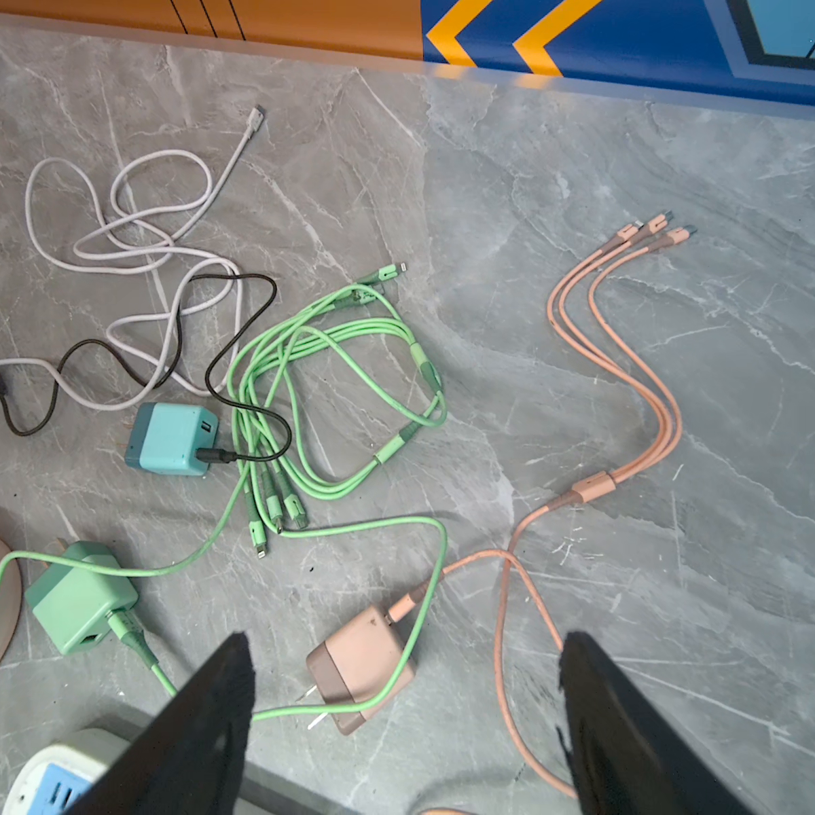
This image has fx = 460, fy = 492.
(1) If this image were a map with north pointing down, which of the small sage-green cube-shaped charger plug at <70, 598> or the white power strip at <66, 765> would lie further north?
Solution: the white power strip
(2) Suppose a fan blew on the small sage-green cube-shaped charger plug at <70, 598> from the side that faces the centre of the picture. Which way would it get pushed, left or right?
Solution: left
